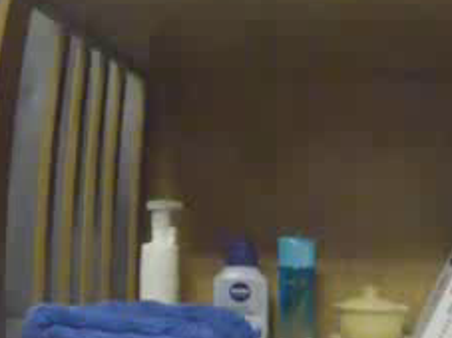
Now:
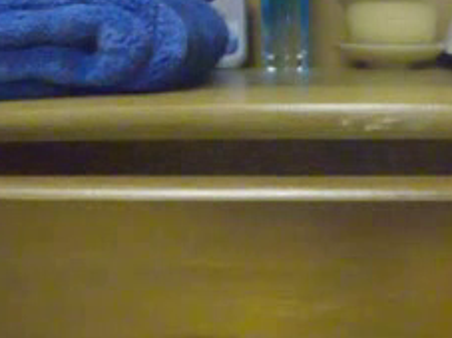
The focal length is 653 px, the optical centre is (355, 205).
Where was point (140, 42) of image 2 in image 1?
out of view
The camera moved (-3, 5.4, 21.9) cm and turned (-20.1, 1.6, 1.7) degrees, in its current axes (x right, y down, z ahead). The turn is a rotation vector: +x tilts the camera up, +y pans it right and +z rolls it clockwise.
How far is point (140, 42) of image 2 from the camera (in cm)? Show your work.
Same point in image 1: out of view, so can't triangulate
Depth ≈ 27.6 cm
